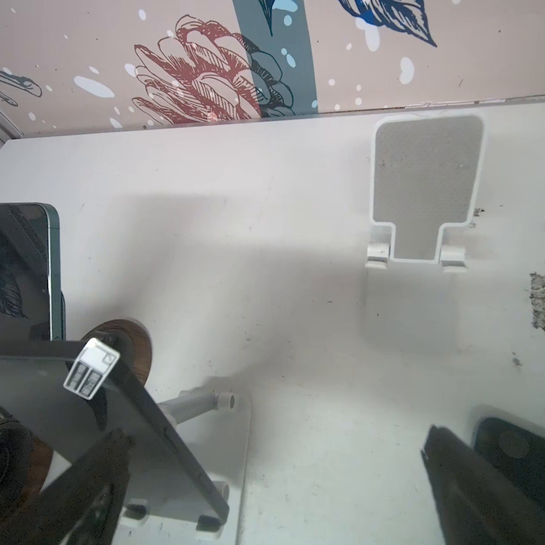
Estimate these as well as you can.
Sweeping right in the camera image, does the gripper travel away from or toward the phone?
away from
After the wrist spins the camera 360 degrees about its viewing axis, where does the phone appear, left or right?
left
